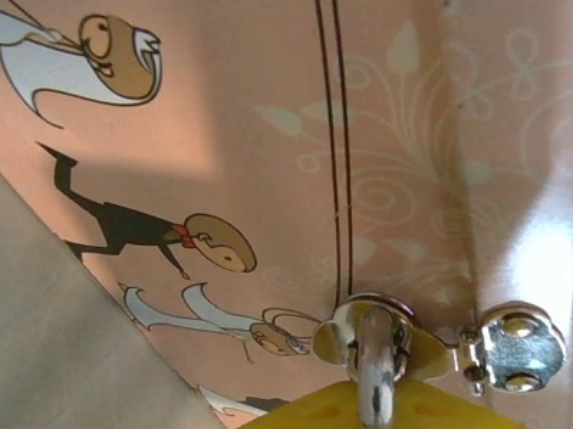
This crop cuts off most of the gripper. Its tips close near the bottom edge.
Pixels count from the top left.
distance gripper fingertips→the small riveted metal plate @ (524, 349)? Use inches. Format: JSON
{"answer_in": 1}
